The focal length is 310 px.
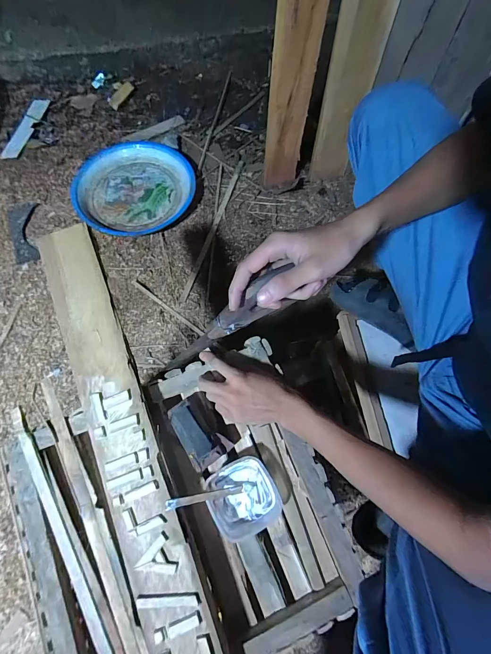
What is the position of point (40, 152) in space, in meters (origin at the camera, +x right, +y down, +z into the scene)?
(-0.719, -0.613, 1.096)

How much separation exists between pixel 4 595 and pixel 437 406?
104.2cm

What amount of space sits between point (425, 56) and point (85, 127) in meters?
1.15

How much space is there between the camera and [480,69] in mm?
844

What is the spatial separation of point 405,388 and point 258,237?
0.62 metres

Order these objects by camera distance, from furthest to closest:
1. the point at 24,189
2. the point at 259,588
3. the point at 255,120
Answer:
the point at 255,120 > the point at 24,189 > the point at 259,588

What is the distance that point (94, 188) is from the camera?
1.06 metres

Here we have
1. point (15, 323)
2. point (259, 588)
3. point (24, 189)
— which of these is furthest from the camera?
point (24, 189)

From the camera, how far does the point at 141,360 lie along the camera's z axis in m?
0.89

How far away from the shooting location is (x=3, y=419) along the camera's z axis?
84.1 cm

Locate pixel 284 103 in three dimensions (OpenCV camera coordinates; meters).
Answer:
(0.105, -0.597, 0.832)

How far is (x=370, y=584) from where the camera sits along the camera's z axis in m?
0.32

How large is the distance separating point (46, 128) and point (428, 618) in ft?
5.35

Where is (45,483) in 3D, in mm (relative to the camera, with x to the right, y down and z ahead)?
(-284, 223, 442)

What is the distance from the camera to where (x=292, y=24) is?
678 millimetres

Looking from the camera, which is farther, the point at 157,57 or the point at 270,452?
the point at 157,57

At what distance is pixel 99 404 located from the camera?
441 millimetres

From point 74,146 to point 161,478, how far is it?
1.24 metres

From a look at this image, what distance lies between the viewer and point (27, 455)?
17.40 inches

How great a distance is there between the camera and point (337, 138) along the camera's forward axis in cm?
95.9

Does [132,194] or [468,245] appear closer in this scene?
[468,245]

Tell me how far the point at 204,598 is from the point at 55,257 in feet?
1.71
